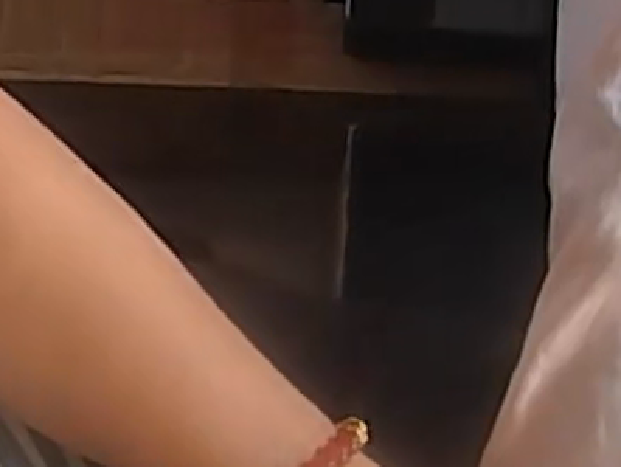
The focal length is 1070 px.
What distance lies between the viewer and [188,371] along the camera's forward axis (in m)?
0.317

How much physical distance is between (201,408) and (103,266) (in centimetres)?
5.1

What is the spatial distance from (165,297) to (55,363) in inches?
1.47

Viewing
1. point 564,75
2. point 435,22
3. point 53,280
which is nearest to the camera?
point 53,280

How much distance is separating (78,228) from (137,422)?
60 millimetres

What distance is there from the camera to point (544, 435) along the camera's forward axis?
37.9 centimetres

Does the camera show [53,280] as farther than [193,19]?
No

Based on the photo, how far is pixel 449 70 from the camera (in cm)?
70.2

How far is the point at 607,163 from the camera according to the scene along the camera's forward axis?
0.379 m

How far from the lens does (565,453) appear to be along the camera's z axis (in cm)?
37.4

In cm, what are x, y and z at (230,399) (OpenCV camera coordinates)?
(-2.4, 4.9, 31.8)

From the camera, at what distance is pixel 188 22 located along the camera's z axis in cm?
71.2

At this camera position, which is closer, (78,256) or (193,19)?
(78,256)

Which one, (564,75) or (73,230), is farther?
(564,75)

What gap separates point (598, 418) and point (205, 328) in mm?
142

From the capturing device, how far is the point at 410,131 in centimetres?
75.0

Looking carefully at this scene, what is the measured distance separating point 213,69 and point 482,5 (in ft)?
0.597

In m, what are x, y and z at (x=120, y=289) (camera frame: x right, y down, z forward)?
(-0.056, 0.016, 0.317)

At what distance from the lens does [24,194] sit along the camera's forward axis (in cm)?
31.4

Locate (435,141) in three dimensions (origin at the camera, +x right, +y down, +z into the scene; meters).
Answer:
(0.089, -0.066, 0.758)

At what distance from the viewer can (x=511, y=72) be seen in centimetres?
69.1

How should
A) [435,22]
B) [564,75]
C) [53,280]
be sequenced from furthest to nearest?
[435,22]
[564,75]
[53,280]
